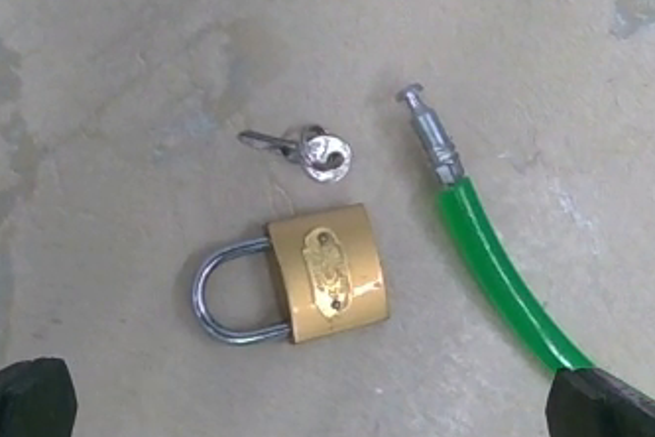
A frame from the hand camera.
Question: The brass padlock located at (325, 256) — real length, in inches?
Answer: I'd say 2.3 inches.

